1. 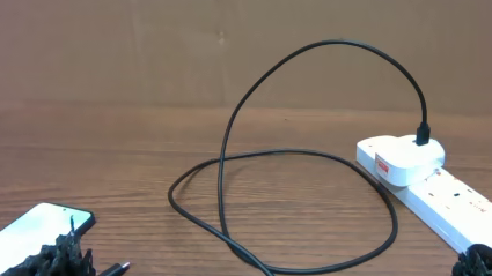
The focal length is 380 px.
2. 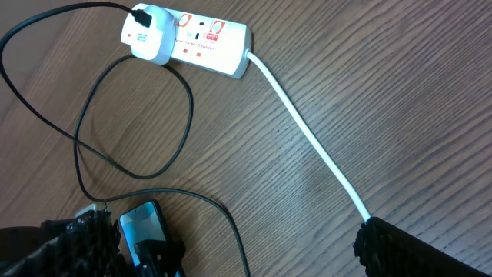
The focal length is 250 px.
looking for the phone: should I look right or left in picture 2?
left
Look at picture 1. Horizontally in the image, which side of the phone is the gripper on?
right
